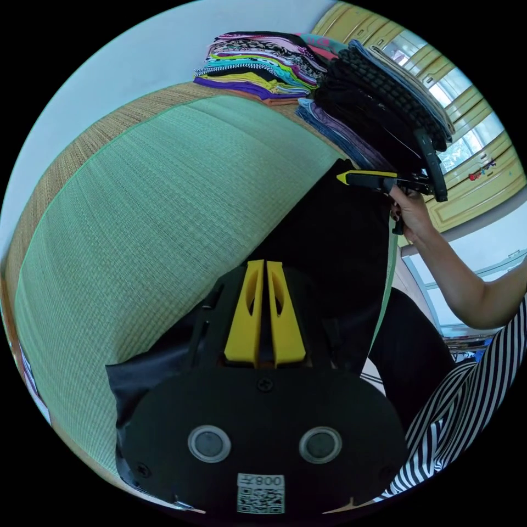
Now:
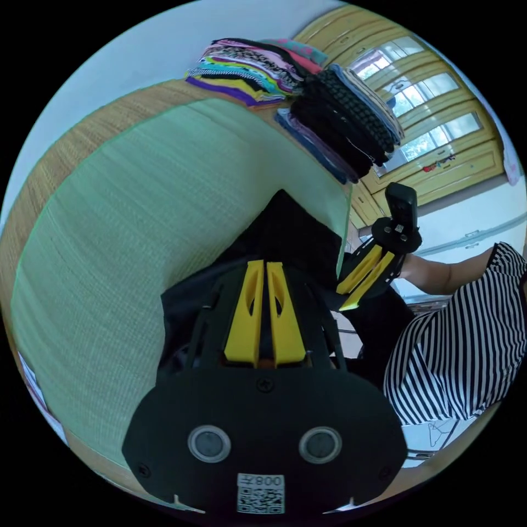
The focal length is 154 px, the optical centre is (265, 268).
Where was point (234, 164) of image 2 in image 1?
[231, 165]
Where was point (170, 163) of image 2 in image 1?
[146, 172]
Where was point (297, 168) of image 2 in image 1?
[327, 170]
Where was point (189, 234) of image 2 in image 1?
[149, 271]
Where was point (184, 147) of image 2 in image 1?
[169, 151]
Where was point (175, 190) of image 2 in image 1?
[143, 208]
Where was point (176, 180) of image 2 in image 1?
[147, 193]
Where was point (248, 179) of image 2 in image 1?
[249, 184]
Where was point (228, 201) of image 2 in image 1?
[212, 220]
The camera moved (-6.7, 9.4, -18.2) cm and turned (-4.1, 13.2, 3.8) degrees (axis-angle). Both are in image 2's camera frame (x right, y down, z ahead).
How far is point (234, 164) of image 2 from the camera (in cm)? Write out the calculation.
In image 1: (231, 165)
Lens distortion: too large to triangulate
Estimated depth: about 47.1 cm
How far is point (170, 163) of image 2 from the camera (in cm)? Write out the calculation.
In image 1: (146, 172)
Lens distortion: too large to triangulate
Estimated depth: about 36.1 cm
